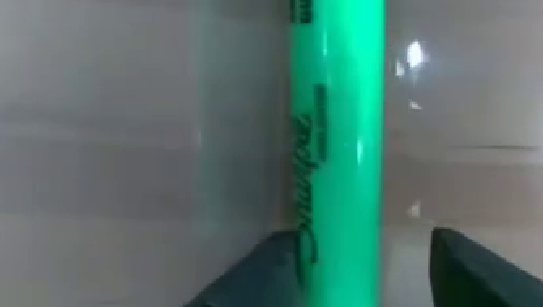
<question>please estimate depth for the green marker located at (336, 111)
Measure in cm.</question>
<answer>9.0 centimetres</answer>
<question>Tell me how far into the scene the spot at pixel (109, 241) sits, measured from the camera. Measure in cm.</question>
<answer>11.3 centimetres</answer>
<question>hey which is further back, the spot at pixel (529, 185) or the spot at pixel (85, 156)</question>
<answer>the spot at pixel (529, 185)</answer>
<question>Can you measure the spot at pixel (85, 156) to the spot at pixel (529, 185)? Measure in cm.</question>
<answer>10.5 centimetres</answer>
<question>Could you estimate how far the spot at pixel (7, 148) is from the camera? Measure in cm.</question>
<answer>10.5 centimetres</answer>
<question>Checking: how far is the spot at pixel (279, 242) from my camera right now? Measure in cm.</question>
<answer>9.7 centimetres</answer>
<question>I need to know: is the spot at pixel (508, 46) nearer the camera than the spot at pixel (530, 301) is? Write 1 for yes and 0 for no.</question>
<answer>0</answer>
